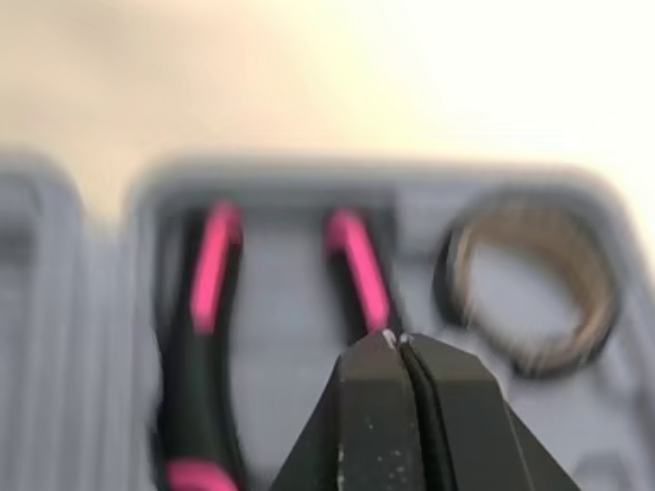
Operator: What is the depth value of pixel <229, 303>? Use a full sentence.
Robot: The camera depth at pixel <229, 303> is 14.3 cm.
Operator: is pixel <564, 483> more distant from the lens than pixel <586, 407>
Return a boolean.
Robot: false
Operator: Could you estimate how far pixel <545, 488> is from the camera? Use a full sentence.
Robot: Pixel <545, 488> appears at a camera distance of 6.3 cm.
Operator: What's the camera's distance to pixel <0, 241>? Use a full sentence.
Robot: The estimated depth of pixel <0, 241> from the camera is 14.5 cm.
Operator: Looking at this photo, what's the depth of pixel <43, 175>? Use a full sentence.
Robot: As far as I can tell, pixel <43, 175> is 14.4 cm from the camera.
